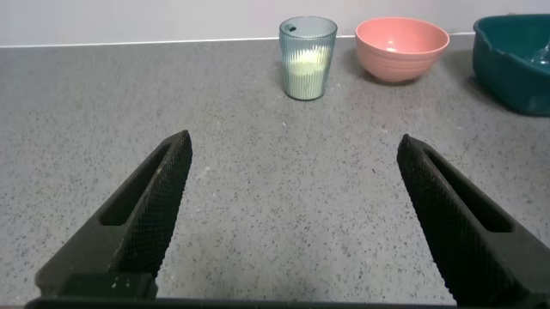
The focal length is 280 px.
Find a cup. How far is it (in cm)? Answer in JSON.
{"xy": [308, 68], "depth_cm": 41.1}
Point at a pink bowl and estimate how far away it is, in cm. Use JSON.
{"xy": [401, 43], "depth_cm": 50.9}
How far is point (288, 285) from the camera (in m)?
0.254
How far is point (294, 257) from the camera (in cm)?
27.3
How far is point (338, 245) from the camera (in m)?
0.279
